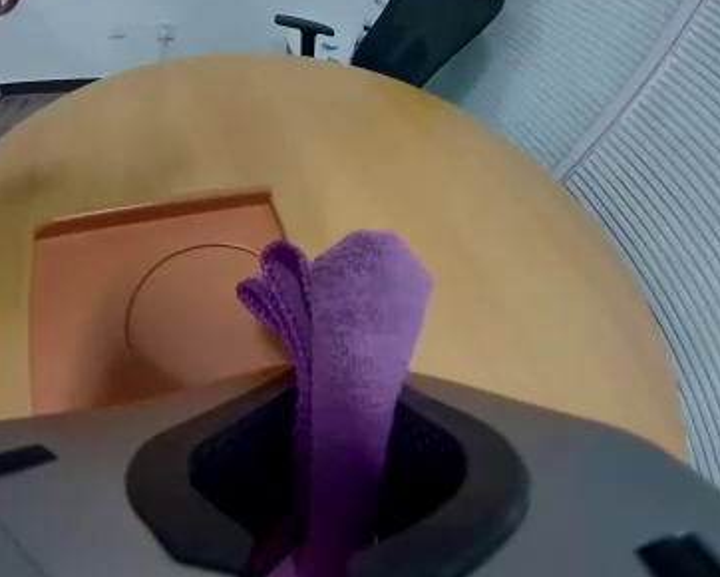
Can you estimate how far the point at (185, 261) is from the purple cloth seen at (347, 317)? A rough figure will do. Reply in plain English. Answer: I get 11 cm.
Can you estimate how far the point at (382, 205) is from the point at (366, 100)? A rough figure will do. Reply in plain English. Answer: I get 26 cm.
Can you estimate how far the point at (245, 110) is from the point at (197, 22)? A rough figure will do. Reply in plain English. Answer: I get 153 cm.
Can you estimate how far the point at (438, 351) is from the point at (400, 32)? A rough figure will do. Reply in plain English. Answer: I get 118 cm.
The point at (245, 110) and the purple cloth seen at (347, 317): which one is nearer to the camera? Reply in plain English. Answer: The nearer one is the purple cloth seen at (347, 317).
Camera-to-point at (382, 205) range? A rough figure will do. Reply in plain English. Answer: Looks like 33 cm.
closest to cam between the point at (438, 351) and the point at (197, 22)? Reply in plain English. Answer: The point at (438, 351), by the look of it.
What depth would a depth sensor at the camera report for the point at (185, 261)? A rough figure will do. Reply in plain English. Answer: Estimated at 15 cm.
